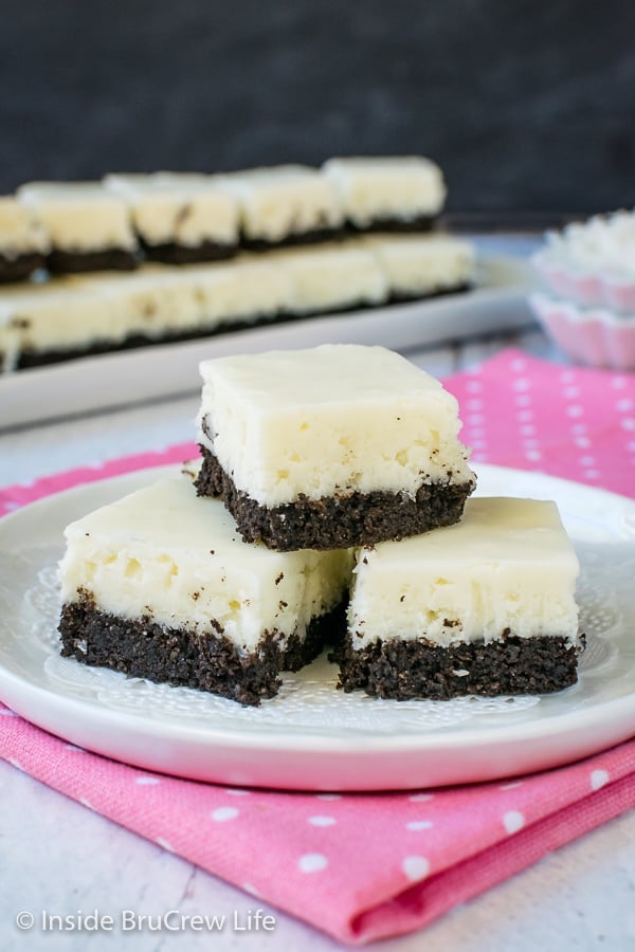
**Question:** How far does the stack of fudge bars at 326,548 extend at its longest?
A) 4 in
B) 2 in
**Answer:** A

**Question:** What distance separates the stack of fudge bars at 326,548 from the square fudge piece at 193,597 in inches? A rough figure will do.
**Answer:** 1 in

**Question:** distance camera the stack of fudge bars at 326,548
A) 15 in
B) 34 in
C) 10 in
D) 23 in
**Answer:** A

